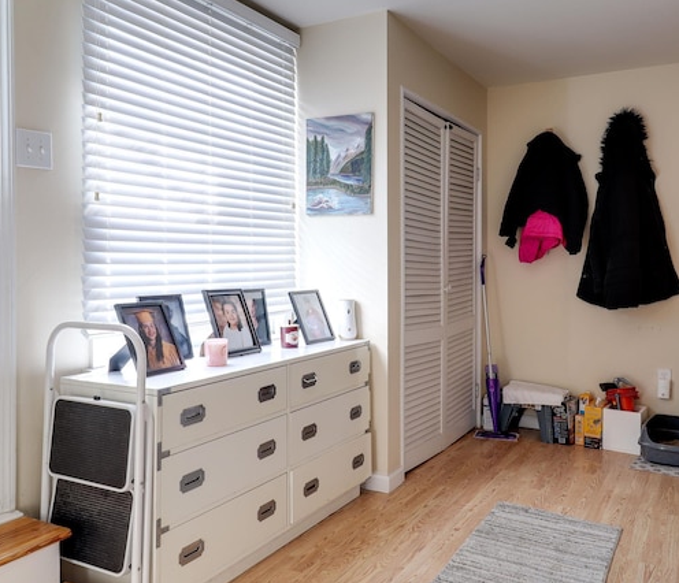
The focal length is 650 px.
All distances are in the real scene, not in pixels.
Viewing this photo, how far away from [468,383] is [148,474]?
2.92 metres

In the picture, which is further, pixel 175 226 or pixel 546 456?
pixel 546 456

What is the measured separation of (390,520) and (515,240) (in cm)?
235

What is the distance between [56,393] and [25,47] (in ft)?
3.83

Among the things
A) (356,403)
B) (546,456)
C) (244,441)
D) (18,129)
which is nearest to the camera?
(18,129)

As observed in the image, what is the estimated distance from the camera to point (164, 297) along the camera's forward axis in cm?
249

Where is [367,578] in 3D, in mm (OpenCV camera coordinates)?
(103, 1066, 2467)

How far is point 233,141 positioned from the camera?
9.89ft

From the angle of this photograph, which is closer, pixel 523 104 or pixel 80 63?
pixel 80 63

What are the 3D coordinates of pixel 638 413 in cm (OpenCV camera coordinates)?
(183, 75, 405)

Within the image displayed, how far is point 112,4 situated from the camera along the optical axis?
2393mm

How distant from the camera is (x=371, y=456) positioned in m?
3.38

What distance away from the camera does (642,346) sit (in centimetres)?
435

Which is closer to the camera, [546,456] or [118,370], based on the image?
[118,370]

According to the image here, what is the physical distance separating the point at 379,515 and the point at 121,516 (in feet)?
4.53

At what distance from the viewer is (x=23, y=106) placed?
2090 millimetres

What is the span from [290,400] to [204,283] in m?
0.65

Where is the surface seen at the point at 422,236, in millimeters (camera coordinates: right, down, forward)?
(476, -322, 3738)

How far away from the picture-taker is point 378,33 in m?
3.22

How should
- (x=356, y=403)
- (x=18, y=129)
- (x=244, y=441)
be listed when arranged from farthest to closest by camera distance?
1. (x=356, y=403)
2. (x=244, y=441)
3. (x=18, y=129)

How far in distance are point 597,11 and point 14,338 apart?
305cm

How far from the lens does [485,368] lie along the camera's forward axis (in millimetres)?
4742

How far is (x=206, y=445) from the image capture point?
7.42 feet
